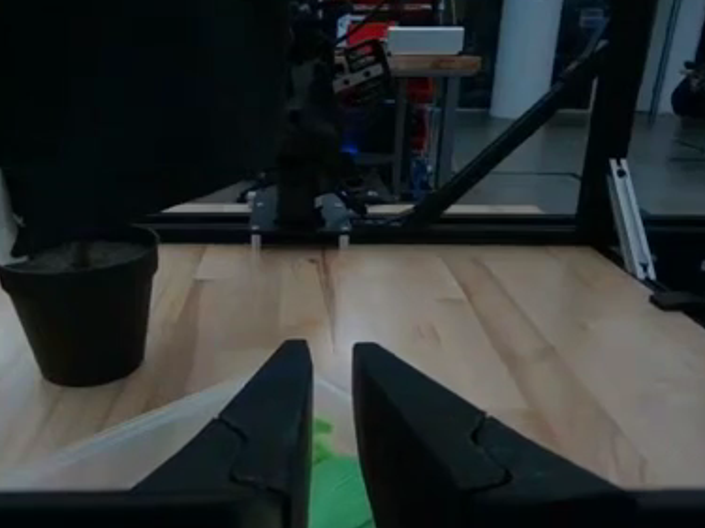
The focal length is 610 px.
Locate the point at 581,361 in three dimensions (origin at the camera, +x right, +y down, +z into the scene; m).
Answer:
(0.192, 0.083, 0.540)

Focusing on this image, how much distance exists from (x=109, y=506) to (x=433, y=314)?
58.8 centimetres

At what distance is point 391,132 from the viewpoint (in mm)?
3367

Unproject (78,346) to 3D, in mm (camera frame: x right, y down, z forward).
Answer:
(-207, 62, 436)

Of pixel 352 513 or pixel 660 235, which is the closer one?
pixel 352 513

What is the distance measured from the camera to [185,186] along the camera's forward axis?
1.018ft

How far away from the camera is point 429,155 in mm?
3443

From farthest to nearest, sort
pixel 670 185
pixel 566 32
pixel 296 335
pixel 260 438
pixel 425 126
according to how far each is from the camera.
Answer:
pixel 566 32
pixel 670 185
pixel 425 126
pixel 296 335
pixel 260 438

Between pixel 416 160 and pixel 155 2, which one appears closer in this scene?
pixel 155 2

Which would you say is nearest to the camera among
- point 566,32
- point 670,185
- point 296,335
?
point 296,335

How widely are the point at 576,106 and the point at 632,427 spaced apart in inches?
16.89

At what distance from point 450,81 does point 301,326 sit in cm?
255.3

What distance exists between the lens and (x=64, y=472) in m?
0.344

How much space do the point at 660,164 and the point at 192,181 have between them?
5.087m

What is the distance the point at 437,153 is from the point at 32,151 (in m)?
3.055

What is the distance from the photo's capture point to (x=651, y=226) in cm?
84.2

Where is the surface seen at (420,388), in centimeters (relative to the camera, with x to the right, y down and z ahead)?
(0.9, 1.7, 8.7)

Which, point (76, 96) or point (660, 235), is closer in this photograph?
point (76, 96)

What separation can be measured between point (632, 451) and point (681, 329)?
9.46 inches

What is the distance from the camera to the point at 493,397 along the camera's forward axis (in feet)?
1.564

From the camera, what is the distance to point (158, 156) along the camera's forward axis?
1.006 feet

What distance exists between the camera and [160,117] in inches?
11.98

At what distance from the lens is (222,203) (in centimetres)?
85.5
